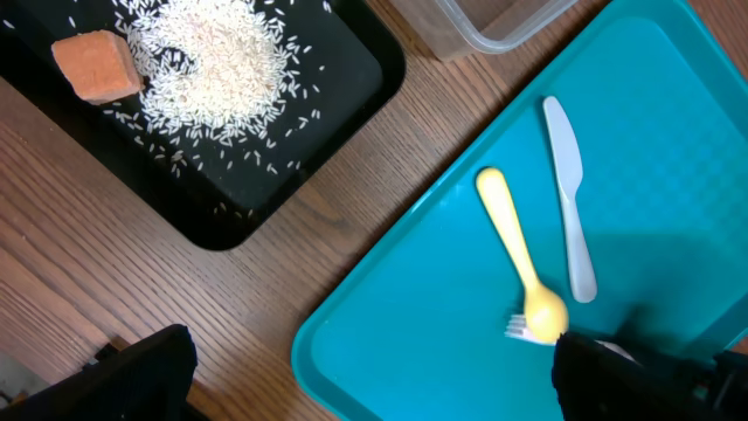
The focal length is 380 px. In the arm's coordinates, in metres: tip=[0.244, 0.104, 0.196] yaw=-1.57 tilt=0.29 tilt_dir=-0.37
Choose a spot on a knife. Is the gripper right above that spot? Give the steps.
Knife: pixel (567, 158)
Spot straight below the gripper: (345, 206)
Gap right in the picture ≈ 0.174 m
Gap up in the picture ≈ 0.040 m
Picture right, in the arm's axes = (cos(yaw), sin(yaw)) = (cos(-1.57), sin(-1.57)) = (0.001, -1.000)
Picture up, in the arm's axes = (-sin(yaw), cos(yaw)) = (1.000, 0.001)
Move = gap right × picture right + gap up × picture up = 0.174 × (0.001, -1.000) + 0.040 × (1.000, 0.001) = (0.040, -0.174) m
Goal = tip + move = (0.244, 0.104) + (0.040, -0.174) = (0.284, -0.070) m
Distance to move = √(0.040² + (-0.174)²) = 0.179 m
Lined up (within 0.02 m)? 0.179 ≥ 0.02, so no
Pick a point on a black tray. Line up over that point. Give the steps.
Black tray: pixel (357, 50)
Spot straight below the gripper: (345, 206)
Gap right in the picture ≈ 0.008 m
Gap up in the picture ≈ 0.114 m
Picture right, in the arm's axes = (cos(yaw), sin(yaw)) = (cos(-1.57), sin(-1.57)) = (0.001, -1.000)
Picture up, in the arm's axes = (-sin(yaw), cos(yaw)) = (1.000, 0.001)
Move = gap right × picture right + gap up × picture up = 0.008 × (0.001, -1.000) + 0.114 × (1.000, 0.001) = (0.114, -0.008) m
Goal = tip + move = (0.244, 0.104) + (0.114, -0.008) = (0.358, 0.096) m
Distance to move = √(0.114² + (-0.008)²) = 0.114 m
Lined up to begin with (within 0.02 m)? 0.114 ≥ 0.02, so no
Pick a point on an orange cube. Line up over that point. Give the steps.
Orange cube: pixel (91, 54)
Spot straight below the gripper: (345, 206)
Gap right in the picture ≈ -0.158 m
Gap up in the picture ≈ 0.101 m
Picture right, in the arm's axes = (cos(yaw), sin(yaw)) = (cos(-1.57), sin(-1.57)) = (0.001, -1.000)
Picture up, in the arm's axes = (-sin(yaw), cos(yaw)) = (1.000, 0.001)
Move = gap right × picture right + gap up × picture up = -0.158 × (0.001, -1.000) + 0.101 × (1.000, 0.001) = (0.101, 0.158) m
Goal = tip + move = (0.244, 0.104) + (0.101, 0.158) = (0.345, 0.262) m
Distance to move = √(0.101² + 0.158²) = 0.188 m
Lined up to begin with (within 0.02 m)? 0.188 ≥ 0.02, so no
